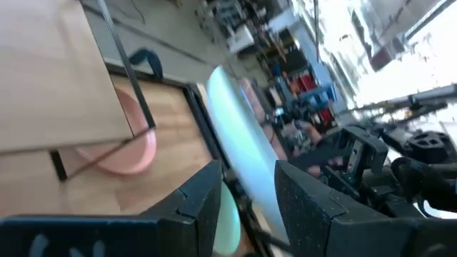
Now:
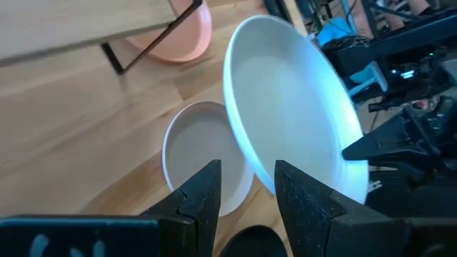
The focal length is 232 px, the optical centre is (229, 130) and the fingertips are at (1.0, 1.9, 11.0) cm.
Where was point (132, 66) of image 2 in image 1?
[77, 174]
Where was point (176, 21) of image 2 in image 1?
[132, 139]
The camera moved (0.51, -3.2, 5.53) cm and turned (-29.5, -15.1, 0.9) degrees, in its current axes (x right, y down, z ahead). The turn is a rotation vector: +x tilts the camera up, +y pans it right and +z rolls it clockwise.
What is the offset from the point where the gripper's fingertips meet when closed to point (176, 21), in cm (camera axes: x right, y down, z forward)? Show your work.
In image 1: (132, 139)
Lens distortion: small, but the shift is too small to rely on once the turn is undone
Depth ≈ 20.2 cm
Right of the camera = (x - centre x) * depth / focal length = (176 - 229) * 20.2 / 232 = -4.6 cm
Down from the camera = (y - centre y) * depth / focal length = (21 - 130) * 20.2 / 232 = -9.5 cm
Offset = (right, down, depth) - fingertips = (-4.6, -9.5, 20.2) - (1.0, 1.9, 11.0) = (-5.6, -11.4, 9.2) cm
Would the fingertips close on that exact spot? no
